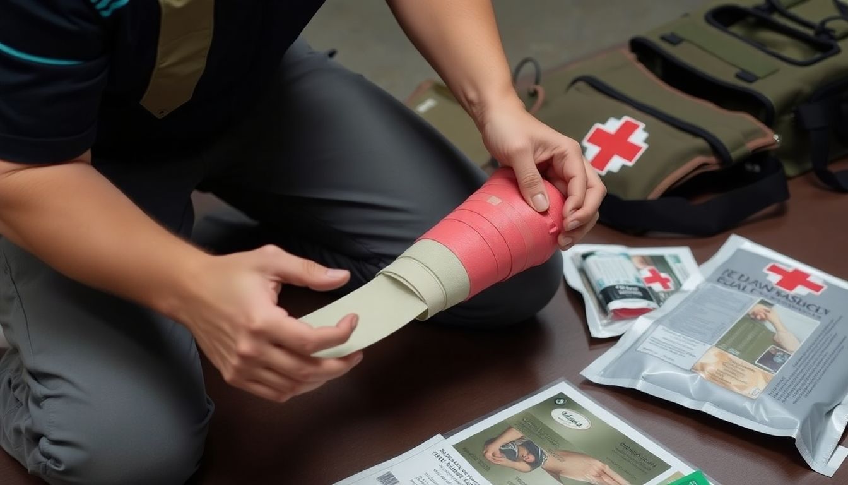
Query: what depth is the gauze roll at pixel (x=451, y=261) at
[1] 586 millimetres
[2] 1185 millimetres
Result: [2]
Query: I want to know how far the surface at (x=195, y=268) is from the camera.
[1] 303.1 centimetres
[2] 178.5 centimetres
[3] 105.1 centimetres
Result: [3]
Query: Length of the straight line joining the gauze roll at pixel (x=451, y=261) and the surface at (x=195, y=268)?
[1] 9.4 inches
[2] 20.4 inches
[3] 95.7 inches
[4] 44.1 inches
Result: [1]
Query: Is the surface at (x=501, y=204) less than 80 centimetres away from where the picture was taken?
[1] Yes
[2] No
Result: [2]
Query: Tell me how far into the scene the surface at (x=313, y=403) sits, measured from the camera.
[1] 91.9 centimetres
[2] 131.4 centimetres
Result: [2]
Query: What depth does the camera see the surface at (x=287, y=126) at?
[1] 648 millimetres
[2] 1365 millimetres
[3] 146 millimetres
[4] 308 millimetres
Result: [2]
